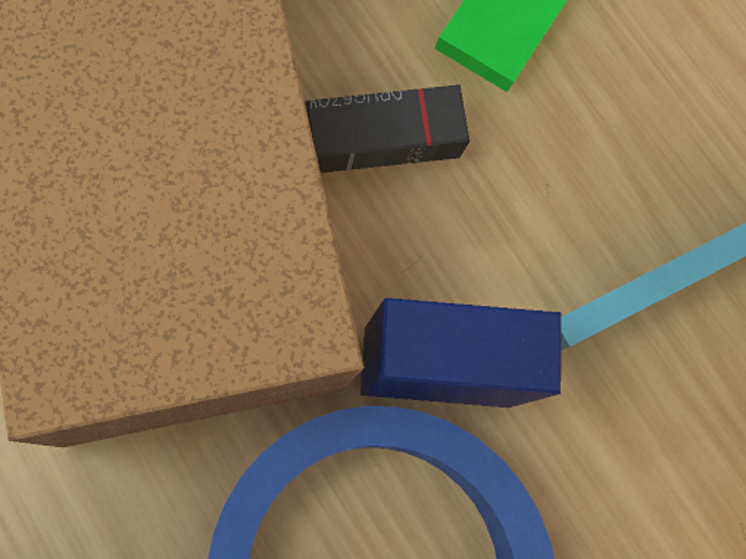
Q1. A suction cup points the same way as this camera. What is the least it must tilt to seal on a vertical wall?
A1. 78°.

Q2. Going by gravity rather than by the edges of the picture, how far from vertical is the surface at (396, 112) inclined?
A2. 90°.

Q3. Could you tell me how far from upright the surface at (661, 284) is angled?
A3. 90°.

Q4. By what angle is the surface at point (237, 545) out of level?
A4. 0°.

